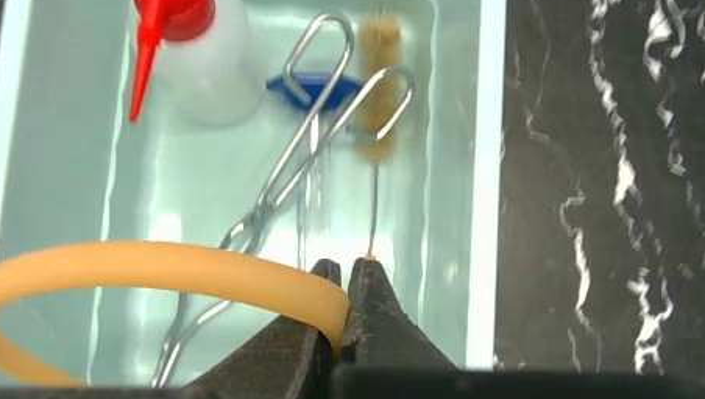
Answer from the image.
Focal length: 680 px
Query: Is point (361,13) less than 0.3 meters away from where the picture was taken? True or false?
Result: False.
Query: Is point (27,100) less than 0.1 meters away from where the picture was taken? True or false?
Result: False.
Query: Is point (16,89) less than 0.2 meters away from where the picture was taken? True or false?
Result: False.
Query: Is point (526,204) less than 0.2 meters away from where the picture was taken? True or false?
Result: False.
Query: Is point (94,122) less than 0.25 meters away from where the picture was taken? True or false?
Result: False.
